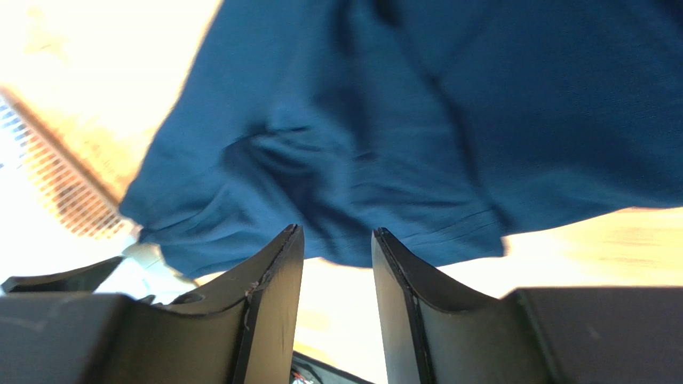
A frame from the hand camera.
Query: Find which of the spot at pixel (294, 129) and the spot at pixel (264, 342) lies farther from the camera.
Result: The spot at pixel (294, 129).
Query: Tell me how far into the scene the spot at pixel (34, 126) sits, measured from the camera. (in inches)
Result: Roughly 20.1 in.
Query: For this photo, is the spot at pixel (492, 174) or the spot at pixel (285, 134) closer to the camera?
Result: The spot at pixel (492, 174) is closest.
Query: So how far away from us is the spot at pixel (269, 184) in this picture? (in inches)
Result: Roughly 9.9 in from the viewpoint.
